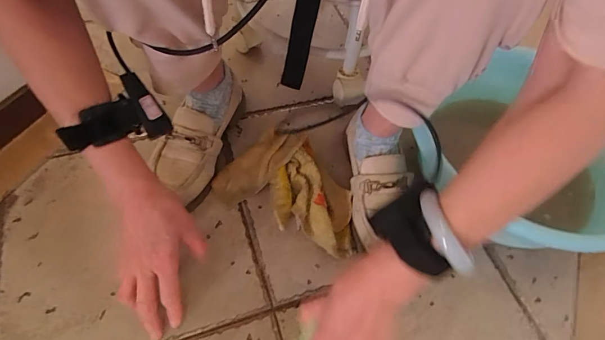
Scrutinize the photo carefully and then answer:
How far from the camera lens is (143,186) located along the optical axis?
375 millimetres

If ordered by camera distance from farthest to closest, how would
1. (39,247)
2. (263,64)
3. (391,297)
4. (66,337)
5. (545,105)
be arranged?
(263,64) > (39,247) > (66,337) > (391,297) > (545,105)

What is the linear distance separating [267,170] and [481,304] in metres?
0.326

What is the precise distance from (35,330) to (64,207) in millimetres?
156

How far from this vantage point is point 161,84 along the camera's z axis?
41.1 cm

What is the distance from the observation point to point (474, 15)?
0.236 m

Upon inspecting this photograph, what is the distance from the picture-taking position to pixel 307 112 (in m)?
0.625

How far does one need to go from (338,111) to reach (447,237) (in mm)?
362

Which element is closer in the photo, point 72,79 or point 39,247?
point 72,79

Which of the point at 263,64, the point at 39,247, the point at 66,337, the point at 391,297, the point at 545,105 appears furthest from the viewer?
the point at 263,64

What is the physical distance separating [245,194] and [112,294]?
0.202 m

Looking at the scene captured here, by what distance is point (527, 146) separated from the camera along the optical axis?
0.251 meters

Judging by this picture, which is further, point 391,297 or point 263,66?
point 263,66

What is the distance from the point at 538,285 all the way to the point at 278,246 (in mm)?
346

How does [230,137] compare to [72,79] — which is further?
[230,137]

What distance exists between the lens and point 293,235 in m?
0.499

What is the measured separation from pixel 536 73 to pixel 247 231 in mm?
367

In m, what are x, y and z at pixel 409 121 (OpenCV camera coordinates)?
(0.104, -0.047, 0.365)

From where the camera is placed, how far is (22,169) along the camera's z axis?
0.540 meters

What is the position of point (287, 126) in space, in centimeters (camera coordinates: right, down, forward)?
(-2.4, -7.1, 60.8)

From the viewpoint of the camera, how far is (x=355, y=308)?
0.334m

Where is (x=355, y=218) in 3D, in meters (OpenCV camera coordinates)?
(0.070, 0.064, 0.490)

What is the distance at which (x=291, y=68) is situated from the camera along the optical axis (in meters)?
0.545
